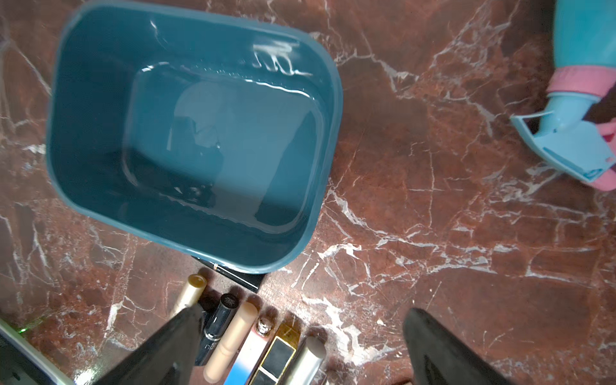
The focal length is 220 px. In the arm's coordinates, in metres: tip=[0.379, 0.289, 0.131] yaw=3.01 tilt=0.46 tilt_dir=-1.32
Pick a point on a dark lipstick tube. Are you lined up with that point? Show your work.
Dark lipstick tube: at (213, 333)
Where the gripper would land: (325, 243)
Offset right in the picture ~ -0.113 m
Offset up in the picture ~ -0.090 m
Picture right, in the arm's axes = (cos(yaw), sin(yaw)) = (cos(3.01), sin(3.01)) = (-0.991, 0.131)
Picture up, in the arm's axes = (-sin(yaw), cos(yaw)) = (-0.131, -0.991)
Move = offset right * picture right + offset up * picture up = -0.113 * (-0.991, 0.131) + (-0.090) * (-0.131, -0.991) = (0.124, 0.074) m
Goal = tip + move = (0.379, 0.289) + (0.124, 0.074) = (0.503, 0.363) m
Distance to move = sqrt(0.124**2 + 0.074**2) = 0.144 m
Lined up (within 0.02 m)? 0.144 >= 0.02, so no
